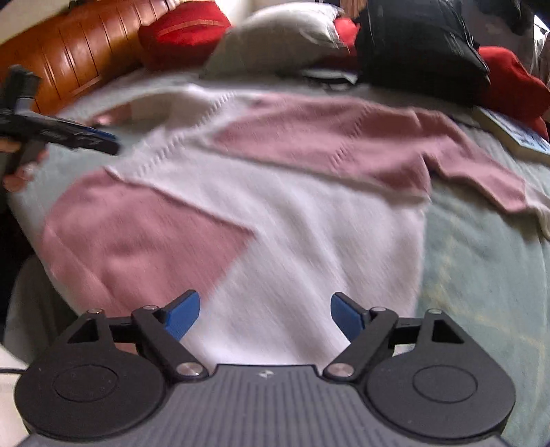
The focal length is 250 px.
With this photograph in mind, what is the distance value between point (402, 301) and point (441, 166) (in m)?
0.19

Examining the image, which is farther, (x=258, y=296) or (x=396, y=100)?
(x=396, y=100)

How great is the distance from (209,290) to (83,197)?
25.2cm

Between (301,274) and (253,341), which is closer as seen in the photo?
(253,341)

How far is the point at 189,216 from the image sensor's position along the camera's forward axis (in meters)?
0.24

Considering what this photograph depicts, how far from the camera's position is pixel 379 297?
17.3 cm

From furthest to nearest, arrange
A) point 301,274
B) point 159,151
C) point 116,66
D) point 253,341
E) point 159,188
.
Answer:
point 116,66
point 159,151
point 159,188
point 301,274
point 253,341

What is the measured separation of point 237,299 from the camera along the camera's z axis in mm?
185

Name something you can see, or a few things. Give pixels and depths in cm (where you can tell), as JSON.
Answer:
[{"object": "wooden headboard", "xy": [69, 51]}, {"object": "sweater", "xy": [275, 213], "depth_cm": 23.5}, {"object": "book", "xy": [516, 137]}]

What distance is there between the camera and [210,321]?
176mm

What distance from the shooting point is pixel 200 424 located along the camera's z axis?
0.127 ft

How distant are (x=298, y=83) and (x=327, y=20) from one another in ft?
1.28

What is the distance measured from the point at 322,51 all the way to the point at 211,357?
71.2 cm

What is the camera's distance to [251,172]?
0.923ft

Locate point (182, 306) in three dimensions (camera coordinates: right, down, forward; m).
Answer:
(-0.040, 0.033, 0.114)

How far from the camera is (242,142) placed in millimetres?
324

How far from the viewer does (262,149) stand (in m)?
0.31

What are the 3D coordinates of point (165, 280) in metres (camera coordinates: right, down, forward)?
(-0.084, 0.037, 0.200)
